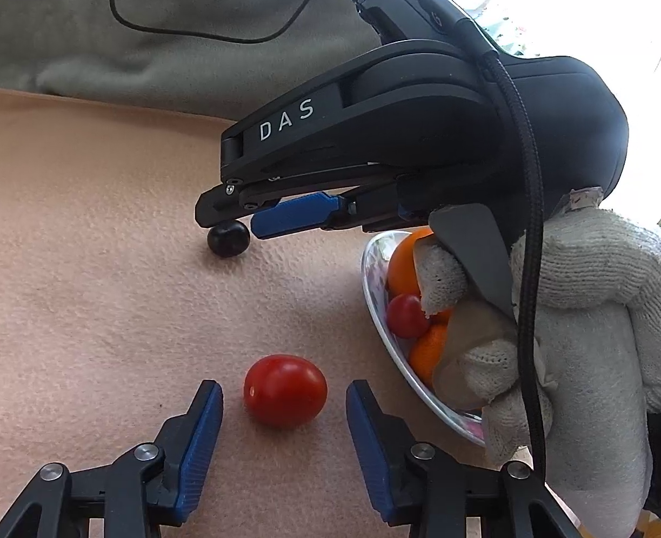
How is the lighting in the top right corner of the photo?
It is very bright and looks washed out.
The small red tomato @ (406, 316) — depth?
It's about 6.9 inches away.
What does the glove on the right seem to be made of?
Knitted fabric
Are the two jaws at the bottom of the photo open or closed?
They are open, with a gap between them.
